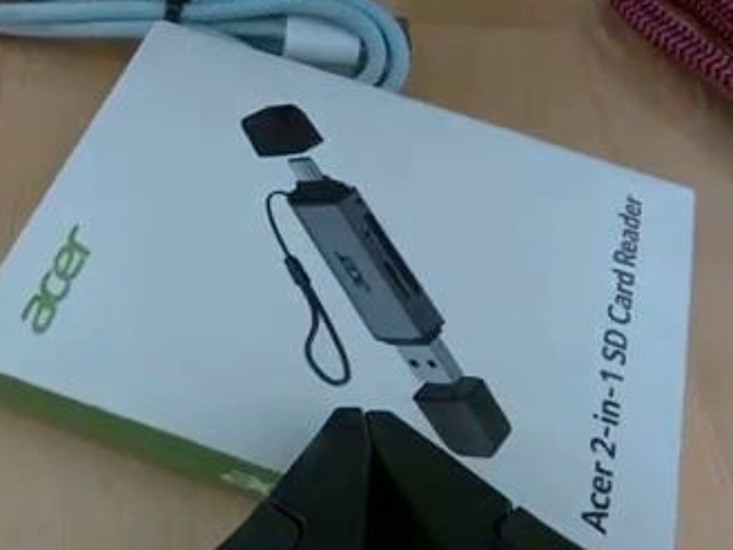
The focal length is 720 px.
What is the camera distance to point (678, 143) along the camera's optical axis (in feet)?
0.60

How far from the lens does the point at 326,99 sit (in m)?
0.15

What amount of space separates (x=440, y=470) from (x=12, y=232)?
9.2 centimetres

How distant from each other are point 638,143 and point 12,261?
0.14 meters

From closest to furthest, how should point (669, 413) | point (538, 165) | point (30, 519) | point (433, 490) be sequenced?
point (433, 490) < point (30, 519) < point (669, 413) < point (538, 165)

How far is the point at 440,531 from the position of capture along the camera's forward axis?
6.9 centimetres

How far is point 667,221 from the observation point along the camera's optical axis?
0.14 metres

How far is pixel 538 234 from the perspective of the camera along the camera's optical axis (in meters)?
0.14

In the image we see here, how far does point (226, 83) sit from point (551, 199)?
67mm

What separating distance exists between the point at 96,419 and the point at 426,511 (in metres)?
0.06

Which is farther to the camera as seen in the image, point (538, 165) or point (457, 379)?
point (538, 165)

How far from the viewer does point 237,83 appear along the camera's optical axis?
0.480ft

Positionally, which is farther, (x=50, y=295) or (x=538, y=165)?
(x=538, y=165)

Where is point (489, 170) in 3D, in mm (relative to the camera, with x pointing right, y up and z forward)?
(23, 20, 143)

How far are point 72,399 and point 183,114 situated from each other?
0.06 meters

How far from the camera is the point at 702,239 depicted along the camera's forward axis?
16.8 centimetres

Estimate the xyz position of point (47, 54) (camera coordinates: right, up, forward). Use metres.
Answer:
(-0.072, 0.050, 0.157)

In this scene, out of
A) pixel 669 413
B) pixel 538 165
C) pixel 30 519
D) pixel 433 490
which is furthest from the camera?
pixel 538 165

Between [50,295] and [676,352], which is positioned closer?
[50,295]

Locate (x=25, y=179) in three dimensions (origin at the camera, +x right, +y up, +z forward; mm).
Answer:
(-67, 19, 136)

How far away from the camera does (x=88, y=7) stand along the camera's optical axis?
0.16 meters

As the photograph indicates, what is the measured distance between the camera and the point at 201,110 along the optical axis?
0.14 metres
